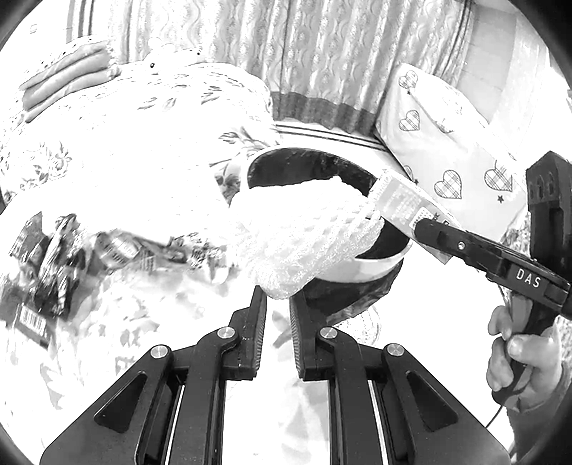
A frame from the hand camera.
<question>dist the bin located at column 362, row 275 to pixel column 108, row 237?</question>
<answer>8.0 inches</answer>
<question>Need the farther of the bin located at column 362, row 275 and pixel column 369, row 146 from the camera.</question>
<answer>My answer is pixel column 369, row 146.</answer>
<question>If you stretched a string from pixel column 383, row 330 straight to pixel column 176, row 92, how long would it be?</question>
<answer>Approximately 40.4 inches.</answer>
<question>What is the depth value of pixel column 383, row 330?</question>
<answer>About 25.8 inches.</answer>
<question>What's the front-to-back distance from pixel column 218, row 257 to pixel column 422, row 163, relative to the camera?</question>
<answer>About 40.8 inches.</answer>
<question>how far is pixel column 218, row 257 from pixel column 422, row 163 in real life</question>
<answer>Looks like 61.3 inches.</answer>
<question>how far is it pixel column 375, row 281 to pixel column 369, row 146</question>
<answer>Around 70.7 inches.</answer>
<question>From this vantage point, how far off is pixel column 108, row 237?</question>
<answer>Maybe 5.2 inches.</answer>
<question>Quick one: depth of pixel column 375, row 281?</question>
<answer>Around 7.2 inches.</answer>
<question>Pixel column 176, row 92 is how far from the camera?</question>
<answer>20.3 inches.</answer>
